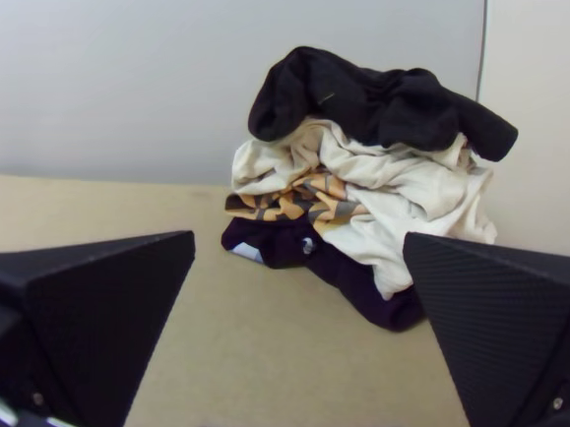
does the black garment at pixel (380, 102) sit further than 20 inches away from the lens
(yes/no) No.
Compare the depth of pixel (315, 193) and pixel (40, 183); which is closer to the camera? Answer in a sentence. Pretty sure it's pixel (315, 193).
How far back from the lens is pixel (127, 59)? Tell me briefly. Close to 19.7 inches.
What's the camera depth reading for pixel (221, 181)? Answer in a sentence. It's 24.4 inches away.
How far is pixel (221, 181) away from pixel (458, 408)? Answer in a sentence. It comes to 20.9 inches.
